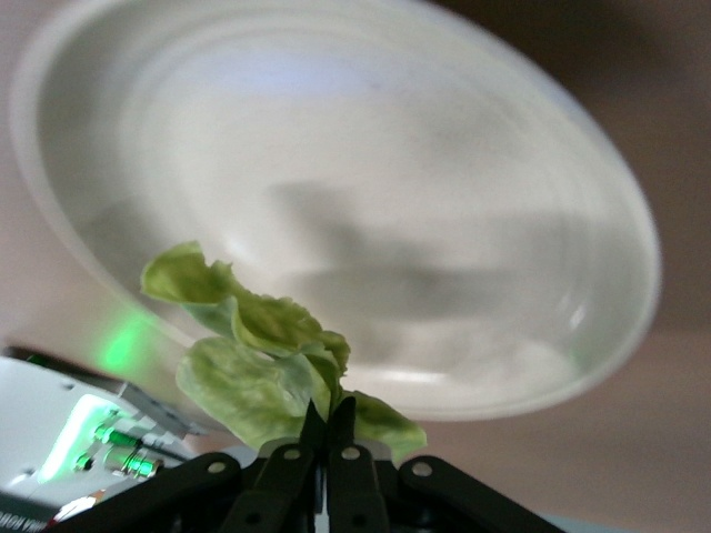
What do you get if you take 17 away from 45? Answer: It's 28.
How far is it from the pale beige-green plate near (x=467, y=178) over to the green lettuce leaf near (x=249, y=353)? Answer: 10.2 cm
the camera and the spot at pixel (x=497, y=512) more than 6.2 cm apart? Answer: yes
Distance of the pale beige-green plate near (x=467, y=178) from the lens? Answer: 11.9 cm
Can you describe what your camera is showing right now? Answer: A green, ruffled leaf that looks like lettuce is held at the tips of my black gripper. Behind it is a large, pale, round dish on a pinkish-brown surface. At the lower left there is some equipment with a glowing green light.
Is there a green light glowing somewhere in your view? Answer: Yes, a green light is glowing on the equipment at the lower left.
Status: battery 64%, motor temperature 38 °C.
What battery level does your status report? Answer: My battery is reported at 64%.
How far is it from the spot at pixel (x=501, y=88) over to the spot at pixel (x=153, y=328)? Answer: 26.7 cm
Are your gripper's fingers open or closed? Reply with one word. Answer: Closed
